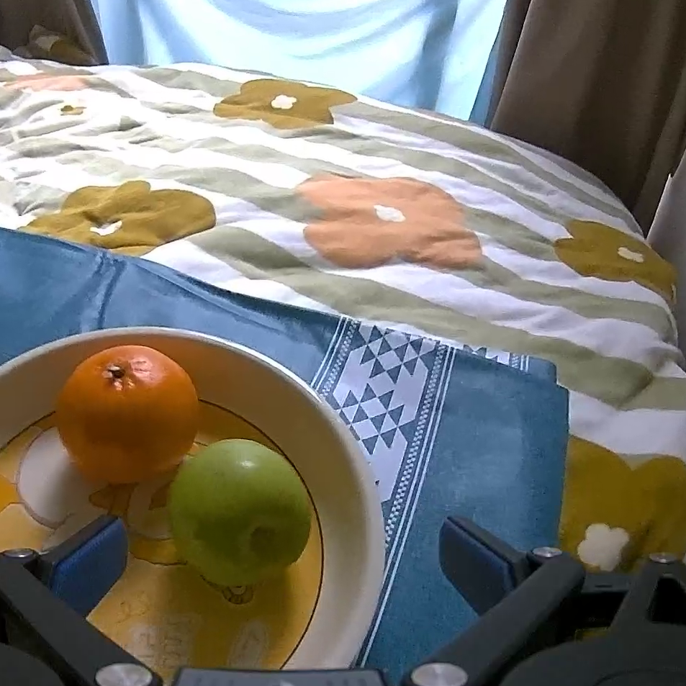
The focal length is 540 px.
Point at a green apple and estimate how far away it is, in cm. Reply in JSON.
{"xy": [237, 499], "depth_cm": 17.9}
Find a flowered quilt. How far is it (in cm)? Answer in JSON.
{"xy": [317, 197], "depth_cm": 76.5}
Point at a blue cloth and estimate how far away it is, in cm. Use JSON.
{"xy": [470, 435], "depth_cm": 26.2}
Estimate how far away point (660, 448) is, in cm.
45.9
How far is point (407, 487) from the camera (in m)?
0.245
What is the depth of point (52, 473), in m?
0.230
